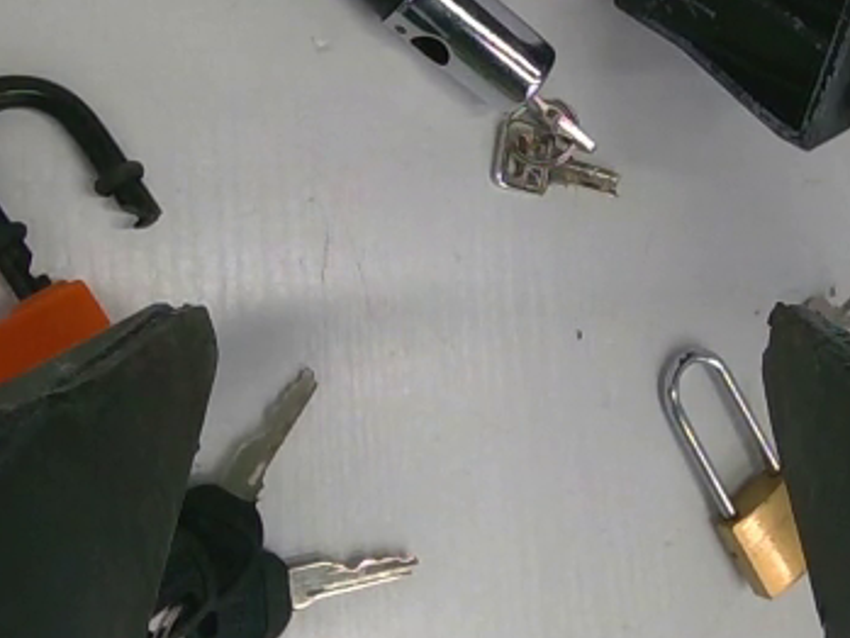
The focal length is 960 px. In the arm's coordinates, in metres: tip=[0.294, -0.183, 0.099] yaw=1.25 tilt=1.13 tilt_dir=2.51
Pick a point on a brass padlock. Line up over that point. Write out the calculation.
Brass padlock: pixel (758, 529)
Going straight down, the gripper lands at: (294, 337)
Offset right in the picture ~ 0.136 m
Offset up in the picture ~ -0.052 m
Picture right, in the arm's axes = (cos(yaw), sin(yaw)) = (cos(1.25), sin(1.25)) = (0.315, 0.949)
Picture up, in the arm's axes = (-sin(yaw), cos(yaw)) = (-0.949, 0.315)
Move = offset right * picture right + offset up * picture up = 0.136 * (0.315, 0.949) + (-0.052) * (-0.949, 0.315) = (0.092, 0.113) m
Target = tip + move = (0.294, -0.183) + (0.092, 0.113) = (0.386, -0.070) m
Length of the move = sqrt(0.092**2 + 0.113**2) = 0.146 m
Lined up before moving (within 0.02 m)? 0.146 >= 0.02, so no
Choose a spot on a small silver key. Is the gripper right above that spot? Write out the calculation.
Small silver key: pixel (315, 578)
Going straight down, the gripper lands at: (294, 337)
Offset right in the picture ~ 0.007 m
Offset up in the picture ~ -0.053 m
Picture right, in the arm's axes = (cos(yaw), sin(yaw)) = (cos(1.25), sin(1.25)) = (0.315, 0.949)
Picture up, in the arm's axes = (-sin(yaw), cos(yaw)) = (-0.949, 0.315)
Move = offset right * picture right + offset up * picture up = 0.007 * (0.315, 0.949) + (-0.053) * (-0.949, 0.315) = (0.053, -0.010) m
Target = tip + move = (0.294, -0.183) + (0.053, -0.010) = (0.347, -0.193) m
Length of the move = sqrt(0.053**2 + (-0.010)**2) = 0.054 m
Lined up (within 0.02 m)? 0.054 >= 0.02, so no
